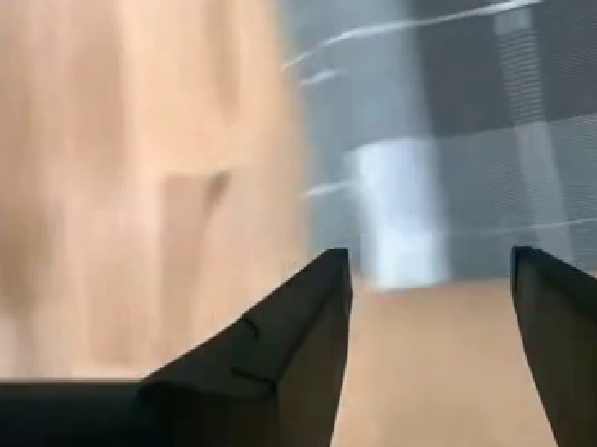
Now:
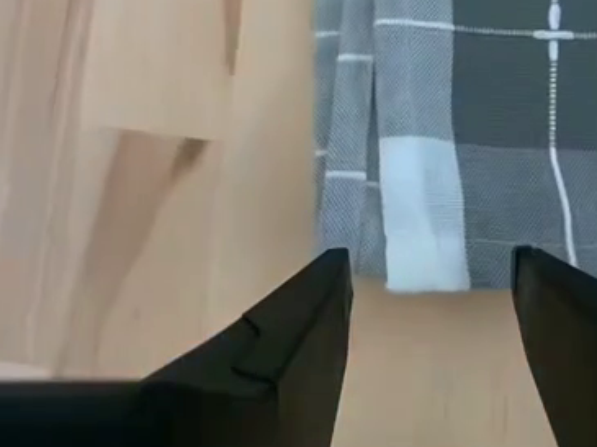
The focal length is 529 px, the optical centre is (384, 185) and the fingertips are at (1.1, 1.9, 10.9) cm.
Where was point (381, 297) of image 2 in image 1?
[374, 294]
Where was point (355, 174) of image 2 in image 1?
[344, 183]
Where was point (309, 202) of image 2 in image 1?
[311, 214]
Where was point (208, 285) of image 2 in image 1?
[251, 291]
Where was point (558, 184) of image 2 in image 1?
[540, 160]
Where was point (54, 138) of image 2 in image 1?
[124, 189]
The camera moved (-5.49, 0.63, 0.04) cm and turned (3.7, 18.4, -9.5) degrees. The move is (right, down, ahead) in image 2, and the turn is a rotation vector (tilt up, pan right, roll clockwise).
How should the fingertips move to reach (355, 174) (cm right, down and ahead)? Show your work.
In image 1: (344, 183)
Lens distortion: small
Without the rotation = (344, 183) rotated by (-3.7, -18.4, 9.5) degrees = (161, 196)
Shift in x = 161 - 355 = -194 px
Pixels from centre = 161 - 384 = -223 px
Depth = (focal length * move right - pixels from centre * move ahead) / shift = (529 * (-5.49) - (-223) * 0.04) / (-194) = (-2904.21 - (-8.92)) / (-194) = -2895.29 / (-194) = 14.9 cm
Right of the camera = (x - centre x) * depth / focal length = (355 - 384) * 14.9 / 529 = -0.8 cm
Down from the camera = (y - centre y) * depth / focal length = (174 - 185) * 14.9 / 529 = -0.3 cm
From the fingertips = (right, down, depth) - fingertips = (-0.8, -0.3, 14.9) - (1.1, 1.9, 10.9) = (-1.9, -2.2, 4.0) cm
Between the fingers? no
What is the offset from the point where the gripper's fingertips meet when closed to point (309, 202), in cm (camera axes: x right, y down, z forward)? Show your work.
In image 1: (311, 214)
Lens distortion: small
Without the rotation = (311, 214) rotated by (-3.7, -18.4, 9.5) degrees = (115, 224)
Shift in x = 115 - 309 = -194 px
Pixels from centre = 115 - 384 = -269 px
Depth = (focal length * move right - pixels from centre * move ahead) / shift = (529 * (-5.49) - (-269) * 0.04) / (-194) = (-2904.21 - (-10.76)) / (-194) = -2893.45 / (-194) = 14.9 cm
Right of the camera = (x - centre x) * depth / focal length = (309 - 384) * 14.9 / 529 = -2.1 cm
Down from the camera = (y - centre y) * depth / focal length = (202 - 185) * 14.9 / 529 = 0.5 cm
From the fingertips = (right, down, depth) - fingertips = (-2.1, 0.5, 14.9) - (1.1, 1.9, 10.9) = (-3.2, -1.4, 4.0) cm
Between the fingers? no
